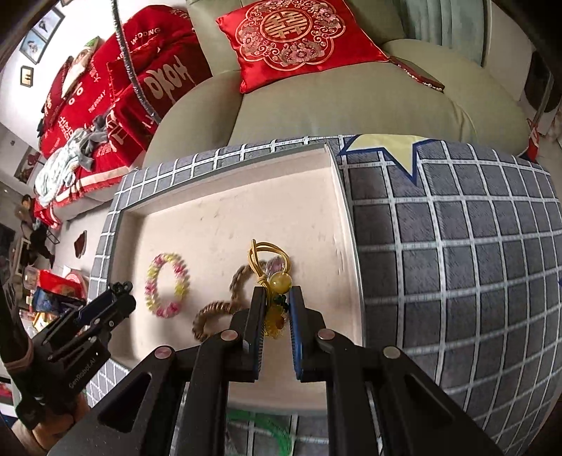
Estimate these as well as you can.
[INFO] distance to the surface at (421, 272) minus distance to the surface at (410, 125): -13.3 cm
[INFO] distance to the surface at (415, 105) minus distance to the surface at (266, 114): -14.0 cm
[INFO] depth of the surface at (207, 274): 20.4 cm
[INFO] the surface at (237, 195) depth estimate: 22.5 cm
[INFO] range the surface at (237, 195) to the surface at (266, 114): 30.2 cm
